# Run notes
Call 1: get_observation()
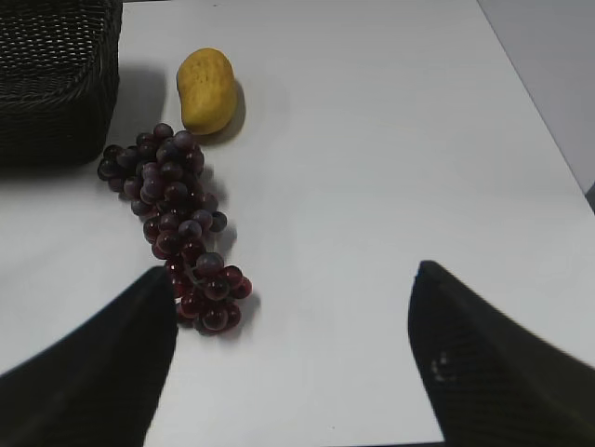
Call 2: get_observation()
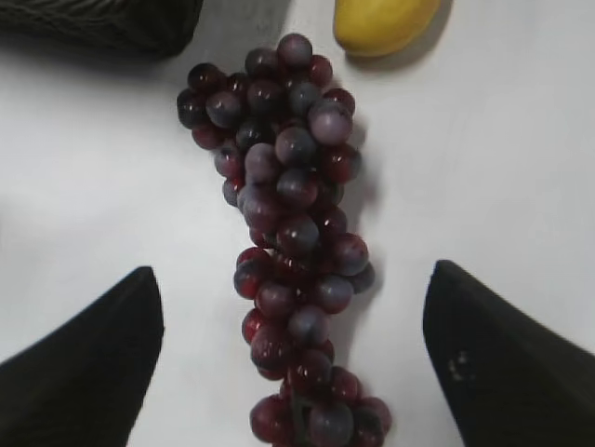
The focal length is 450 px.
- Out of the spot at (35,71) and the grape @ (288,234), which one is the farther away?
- The spot at (35,71) is the more distant one.
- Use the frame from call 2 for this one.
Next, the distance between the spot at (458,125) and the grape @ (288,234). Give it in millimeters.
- Close to 98 millimetres.
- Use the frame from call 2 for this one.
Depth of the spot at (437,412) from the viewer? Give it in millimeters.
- That's 205 millimetres.
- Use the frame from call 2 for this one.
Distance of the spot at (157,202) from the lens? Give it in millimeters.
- I'd say 249 millimetres.
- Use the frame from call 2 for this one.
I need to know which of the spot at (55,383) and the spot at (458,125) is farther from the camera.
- The spot at (458,125) is the more distant one.
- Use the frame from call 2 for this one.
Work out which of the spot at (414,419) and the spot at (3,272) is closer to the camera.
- The spot at (414,419), it seems.
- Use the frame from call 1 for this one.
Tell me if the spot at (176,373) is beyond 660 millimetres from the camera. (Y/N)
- N
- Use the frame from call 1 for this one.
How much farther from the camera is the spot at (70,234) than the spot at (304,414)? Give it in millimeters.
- Around 102 millimetres deeper.
